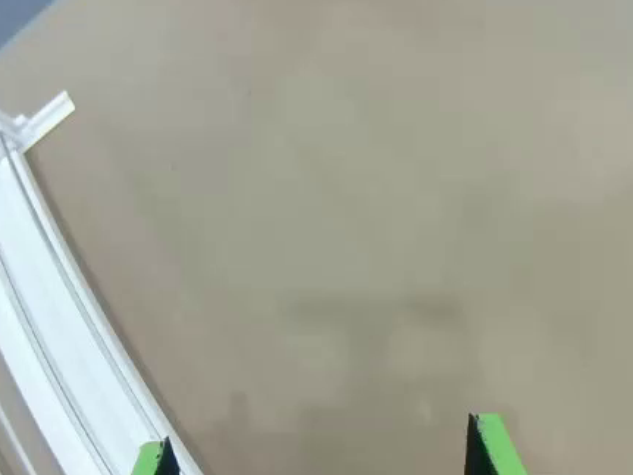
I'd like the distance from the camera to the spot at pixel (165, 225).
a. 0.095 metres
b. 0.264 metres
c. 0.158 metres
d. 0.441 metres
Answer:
b. 0.264 metres
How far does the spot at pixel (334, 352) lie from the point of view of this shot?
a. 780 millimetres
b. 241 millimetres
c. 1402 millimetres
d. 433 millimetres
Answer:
b. 241 millimetres
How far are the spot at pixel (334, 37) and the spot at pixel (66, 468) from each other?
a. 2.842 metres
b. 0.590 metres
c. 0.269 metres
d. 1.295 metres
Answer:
c. 0.269 metres
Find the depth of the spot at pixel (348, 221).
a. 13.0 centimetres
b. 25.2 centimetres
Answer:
b. 25.2 centimetres
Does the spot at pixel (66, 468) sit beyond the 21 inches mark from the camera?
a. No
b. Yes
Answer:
a. No
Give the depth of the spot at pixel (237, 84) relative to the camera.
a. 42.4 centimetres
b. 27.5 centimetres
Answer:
b. 27.5 centimetres
